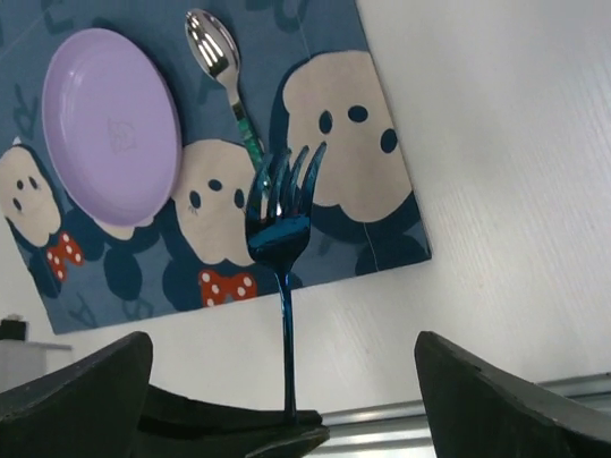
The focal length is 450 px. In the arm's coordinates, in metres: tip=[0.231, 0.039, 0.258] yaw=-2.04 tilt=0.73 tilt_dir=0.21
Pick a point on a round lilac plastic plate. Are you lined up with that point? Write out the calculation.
Round lilac plastic plate: at (108, 108)
Going straight down, the gripper lands at: (436, 216)
Error right in the image ~ -0.356 m
Error up in the image ~ 0.084 m
Image right, in the arm's axes = (cos(yaw), sin(yaw)) = (cos(-2.04), sin(-2.04)) = (-0.452, -0.892)
Image up, in the arm's axes = (-sin(yaw), cos(yaw)) = (0.892, -0.452)
Move = error right * image right + error up * image up = -0.356 * (-0.452, -0.892) + 0.084 * (0.892, -0.452) = (0.236, 0.280) m
Target = tip + move = (0.231, 0.039) + (0.236, 0.280) = (0.467, 0.319) m
Length of the move = sqrt(0.236**2 + 0.280**2) = 0.366 m
Lined up (within 0.02 m)? 0.366 >= 0.02, so no
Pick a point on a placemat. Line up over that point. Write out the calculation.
Placemat: at (310, 84)
Going straight down, the gripper lands at: (436, 216)
Error right in the image ~ -0.113 m
Error up in the image ~ 0.101 m
Image right, in the arm's axes = (cos(yaw), sin(yaw)) = (cos(-2.04), sin(-2.04)) = (-0.452, -0.892)
Image up, in the arm's axes = (-sin(yaw), cos(yaw)) = (0.892, -0.452)
Move = error right * image right + error up * image up = -0.113 * (-0.452, -0.892) + 0.101 * (0.892, -0.452) = (0.141, 0.055) m
Target = tip + move = (0.231, 0.039) + (0.141, 0.055) = (0.372, 0.094) m
Length of the move = sqrt(0.141**2 + 0.055**2) = 0.151 m
Lined up before the move (within 0.02 m)? 0.151 >= 0.02, so no
